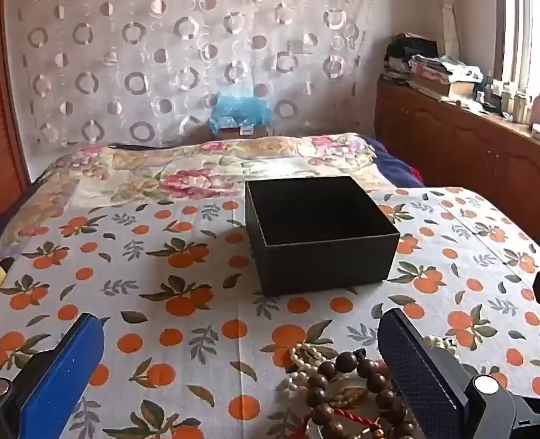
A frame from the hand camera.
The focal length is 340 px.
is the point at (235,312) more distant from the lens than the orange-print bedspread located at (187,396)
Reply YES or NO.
YES

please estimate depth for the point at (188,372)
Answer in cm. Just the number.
23.1

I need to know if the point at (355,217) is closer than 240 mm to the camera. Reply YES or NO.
NO

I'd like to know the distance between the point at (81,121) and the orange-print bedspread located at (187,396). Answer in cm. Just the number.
214.4

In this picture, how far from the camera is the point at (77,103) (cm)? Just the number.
181.0

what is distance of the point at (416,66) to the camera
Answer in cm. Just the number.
174.8

